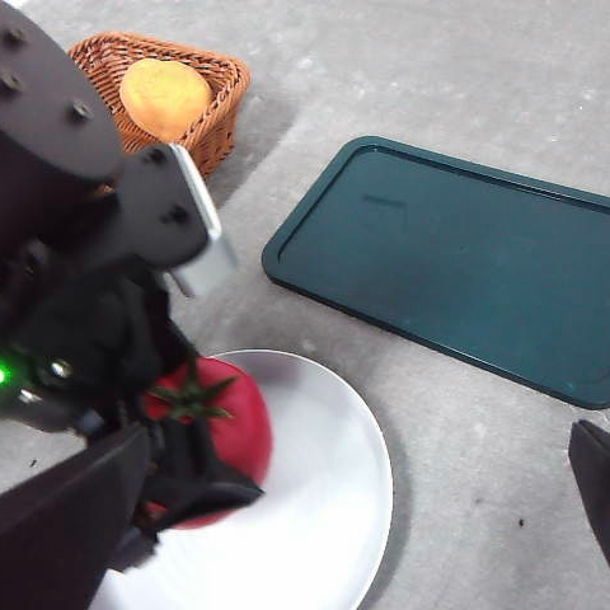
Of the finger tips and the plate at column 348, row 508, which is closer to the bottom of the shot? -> The plate at column 348, row 508.
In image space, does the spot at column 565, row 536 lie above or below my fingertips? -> Below.
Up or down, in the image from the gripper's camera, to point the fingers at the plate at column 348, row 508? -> Down.
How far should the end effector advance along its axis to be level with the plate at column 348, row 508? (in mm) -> 151 mm.
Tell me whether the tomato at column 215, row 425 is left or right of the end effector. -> Left.
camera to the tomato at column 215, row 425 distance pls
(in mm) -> 259 mm.
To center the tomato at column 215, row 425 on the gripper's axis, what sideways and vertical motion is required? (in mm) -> Left: 65 mm, down: 73 mm.
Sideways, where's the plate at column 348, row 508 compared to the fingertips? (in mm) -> Left: 6 mm.
